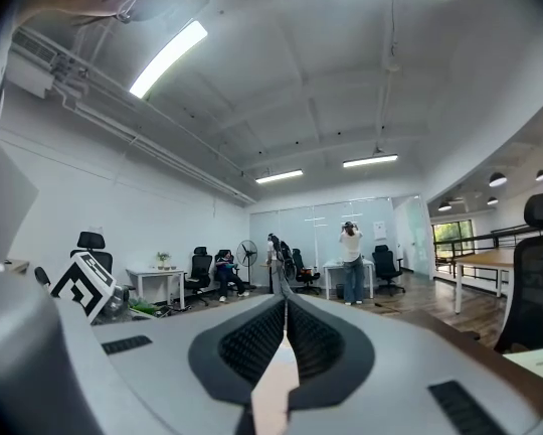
point [160, 236] depth estimate - 2.83m
dist point [160, 236] to point [277, 176] - 2.95m
nearer the camera, point [197, 135] or point [308, 102] - point [308, 102]
depth of point [317, 148] - 3.54m
camera-nearest of point [277, 176] and point [276, 162] - point [277, 176]
point [169, 105] depth estimate - 2.37m
distance between point [308, 102] and point [169, 105] - 2.77m
